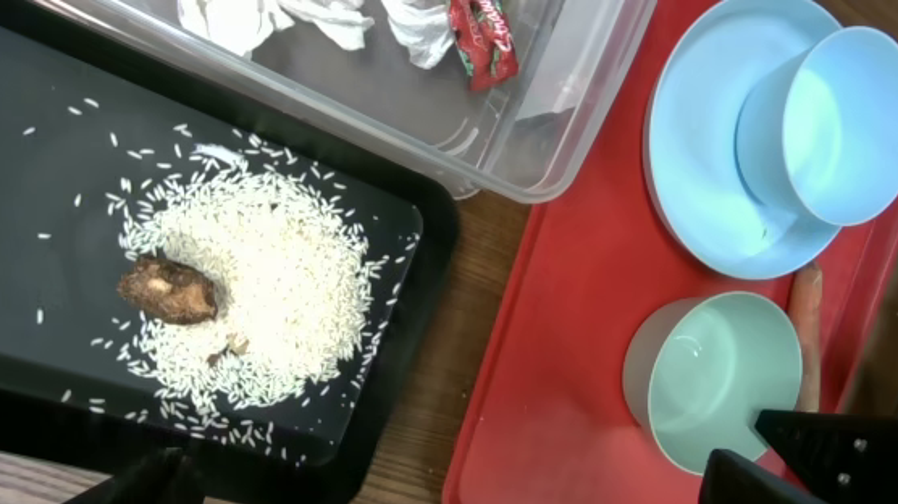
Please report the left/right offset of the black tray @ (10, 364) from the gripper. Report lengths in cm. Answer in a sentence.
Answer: The horizontal offset in the image from the tool tip to the black tray @ (10, 364) is 21.7 cm left.
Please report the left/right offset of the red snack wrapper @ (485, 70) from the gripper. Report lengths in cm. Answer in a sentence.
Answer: The horizontal offset in the image from the tool tip to the red snack wrapper @ (485, 70) is 1.8 cm right.
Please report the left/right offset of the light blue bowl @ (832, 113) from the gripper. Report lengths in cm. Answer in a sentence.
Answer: The horizontal offset in the image from the tool tip to the light blue bowl @ (832, 113) is 26.7 cm right.
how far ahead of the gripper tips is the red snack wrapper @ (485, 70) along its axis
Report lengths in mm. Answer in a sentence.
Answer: Looking down the gripper's axis, the fingertips are behind the red snack wrapper @ (485, 70) by 220 mm.
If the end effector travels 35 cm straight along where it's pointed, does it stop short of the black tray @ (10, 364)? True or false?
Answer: false
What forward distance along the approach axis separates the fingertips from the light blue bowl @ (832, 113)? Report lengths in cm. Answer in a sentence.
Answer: To be level with the light blue bowl @ (832, 113), the gripper must still advance 31.2 cm.
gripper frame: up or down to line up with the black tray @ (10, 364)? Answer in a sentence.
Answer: In the gripper's frame, the vertical direction toward the black tray @ (10, 364) is down.
